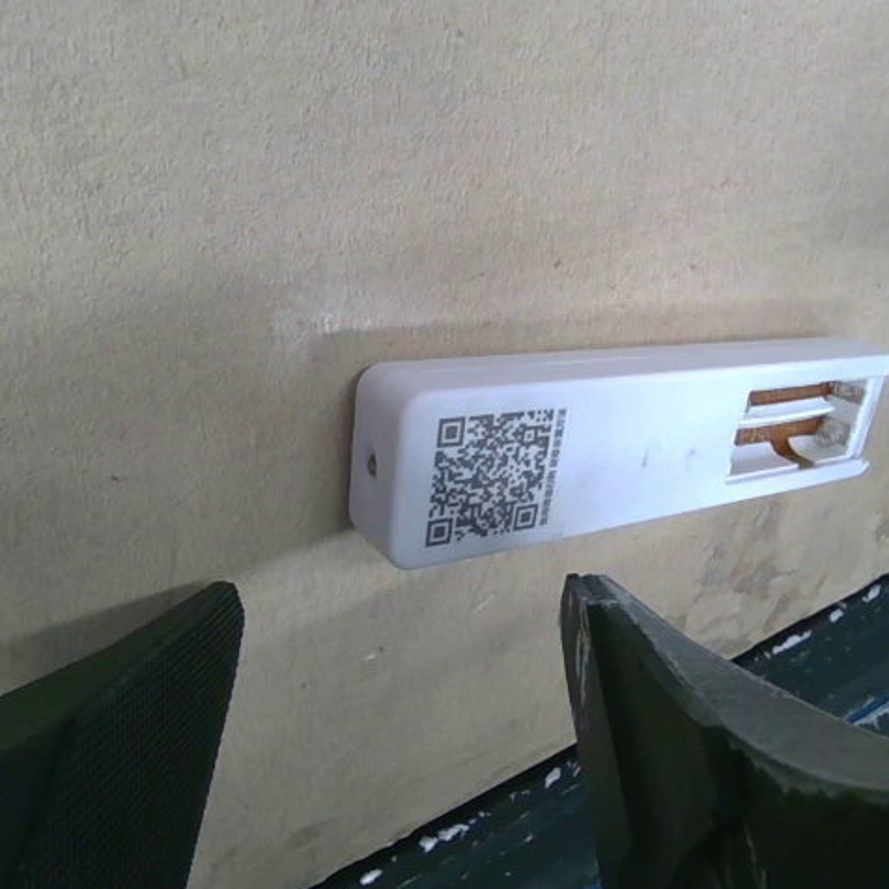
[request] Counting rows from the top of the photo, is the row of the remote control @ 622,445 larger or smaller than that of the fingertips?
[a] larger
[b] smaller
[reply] b
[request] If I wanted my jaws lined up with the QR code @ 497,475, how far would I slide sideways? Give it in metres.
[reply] right by 0.016 metres
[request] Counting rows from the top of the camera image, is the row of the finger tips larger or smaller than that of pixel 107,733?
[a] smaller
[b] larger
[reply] a
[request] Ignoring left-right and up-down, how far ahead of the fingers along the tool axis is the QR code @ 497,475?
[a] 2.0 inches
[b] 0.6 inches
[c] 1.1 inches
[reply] b
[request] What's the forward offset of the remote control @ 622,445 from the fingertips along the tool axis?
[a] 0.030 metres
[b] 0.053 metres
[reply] a
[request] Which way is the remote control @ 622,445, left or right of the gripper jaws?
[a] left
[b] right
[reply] b
